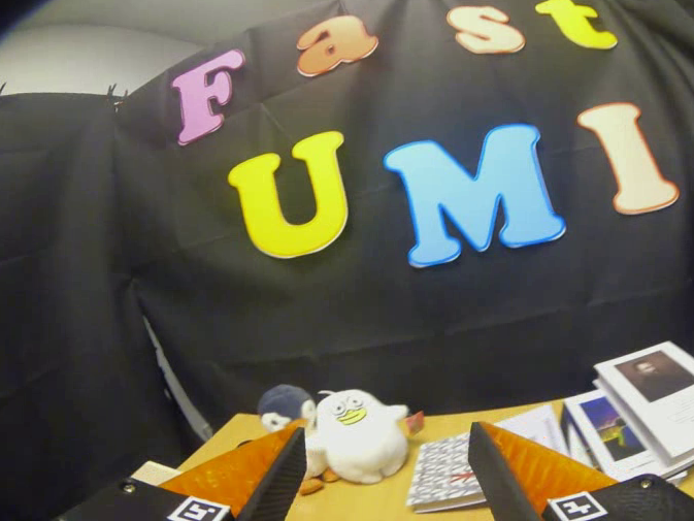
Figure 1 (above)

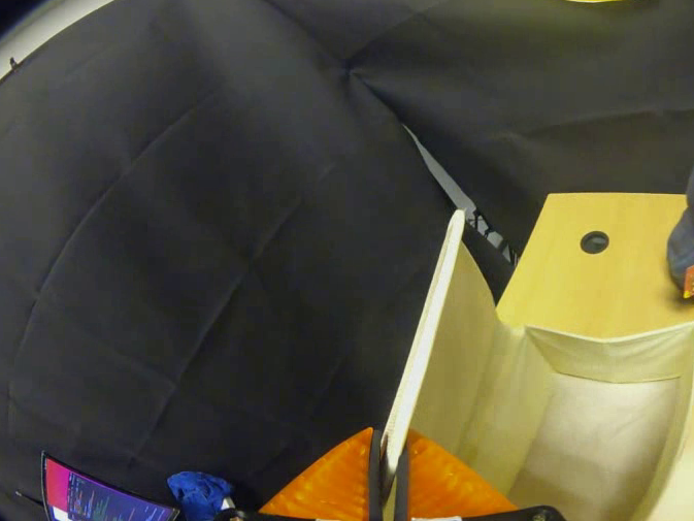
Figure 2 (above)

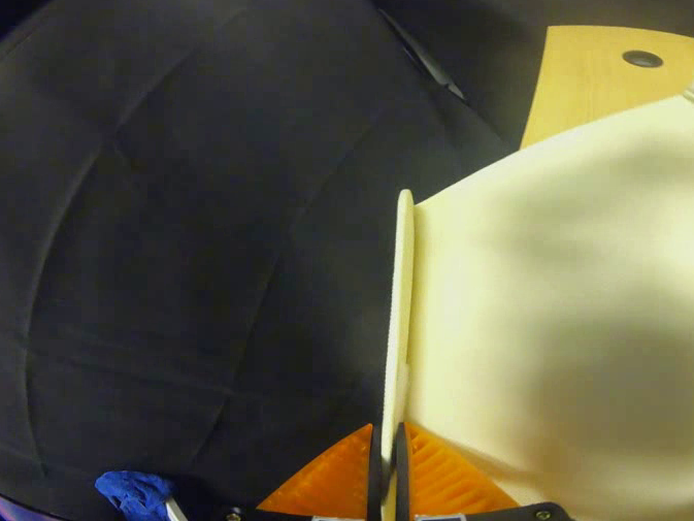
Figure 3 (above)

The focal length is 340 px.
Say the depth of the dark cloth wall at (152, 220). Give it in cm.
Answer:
41.6
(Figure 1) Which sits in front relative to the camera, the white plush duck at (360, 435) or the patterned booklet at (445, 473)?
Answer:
patterned booklet
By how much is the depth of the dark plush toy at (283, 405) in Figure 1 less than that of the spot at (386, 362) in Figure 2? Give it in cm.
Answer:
39.8
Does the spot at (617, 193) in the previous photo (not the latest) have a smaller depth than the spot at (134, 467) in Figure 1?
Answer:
Yep
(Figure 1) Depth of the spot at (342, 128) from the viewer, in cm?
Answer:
79.1
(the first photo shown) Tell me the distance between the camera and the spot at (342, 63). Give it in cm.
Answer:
79.1
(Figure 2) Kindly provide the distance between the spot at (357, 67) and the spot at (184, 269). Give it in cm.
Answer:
69.1
